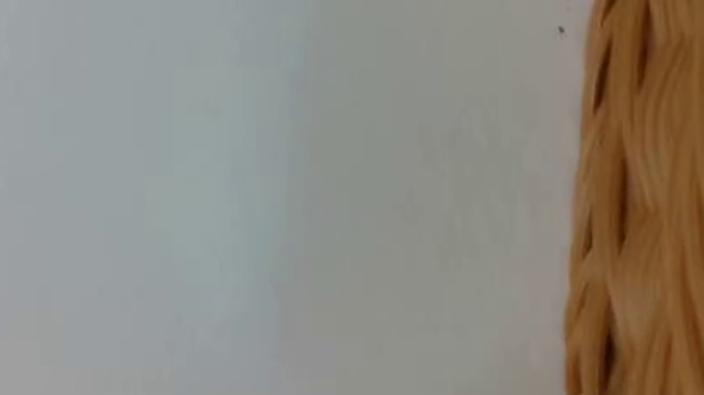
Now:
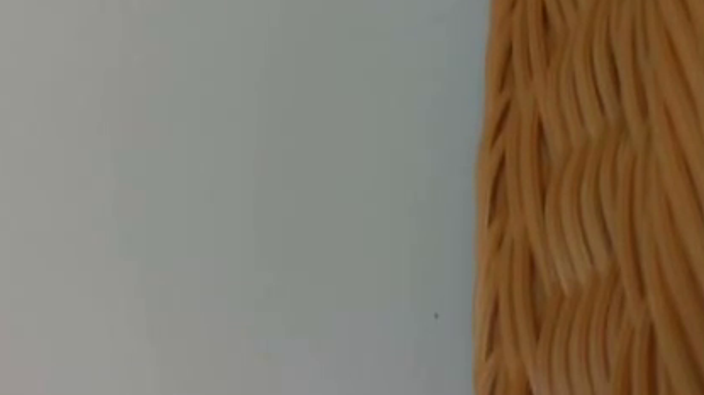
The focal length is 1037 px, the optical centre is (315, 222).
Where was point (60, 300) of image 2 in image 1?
out of view
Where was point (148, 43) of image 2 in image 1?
out of view
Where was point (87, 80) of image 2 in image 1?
out of view
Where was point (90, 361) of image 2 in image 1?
out of view
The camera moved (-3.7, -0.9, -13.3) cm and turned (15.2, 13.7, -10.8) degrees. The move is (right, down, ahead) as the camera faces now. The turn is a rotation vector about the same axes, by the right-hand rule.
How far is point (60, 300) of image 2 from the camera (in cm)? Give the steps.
Match in image 1: out of view, so can't triangulate
Depth by eye ≈ 25.1 cm
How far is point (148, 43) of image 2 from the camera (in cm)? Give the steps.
Match in image 1: out of view, so can't triangulate
Depth by eye ≈ 27.6 cm
